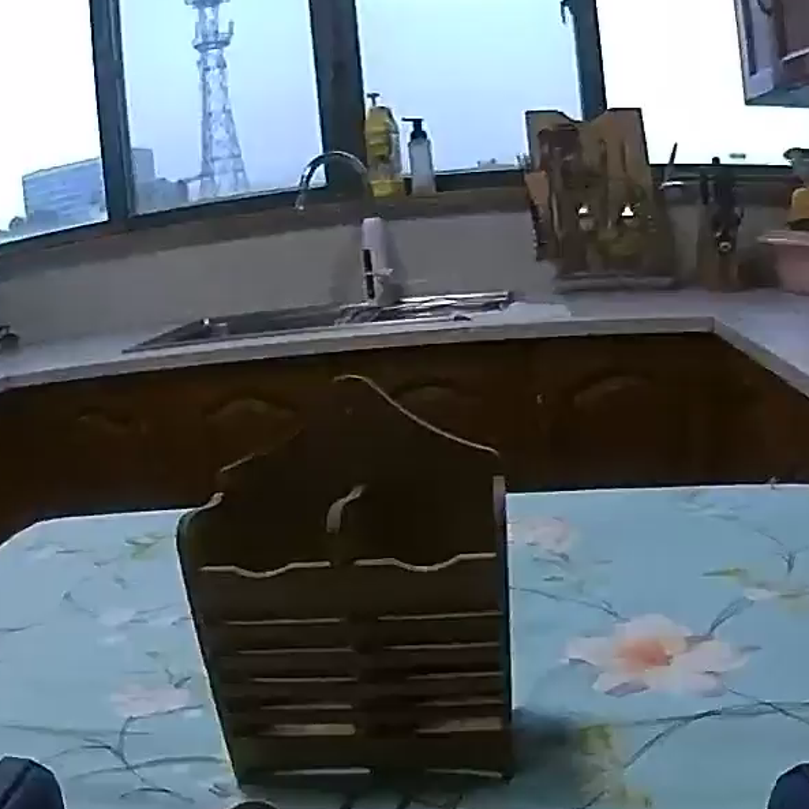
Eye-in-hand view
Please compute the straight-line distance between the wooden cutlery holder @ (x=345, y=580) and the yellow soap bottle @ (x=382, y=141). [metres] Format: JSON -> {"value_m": 1.803}
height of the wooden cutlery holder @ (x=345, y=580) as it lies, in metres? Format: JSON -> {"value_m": 0.156}
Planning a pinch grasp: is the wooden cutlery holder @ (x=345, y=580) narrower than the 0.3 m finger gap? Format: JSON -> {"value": true}
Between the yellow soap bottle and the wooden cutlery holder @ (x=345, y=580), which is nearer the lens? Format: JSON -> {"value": "wooden cutlery holder"}
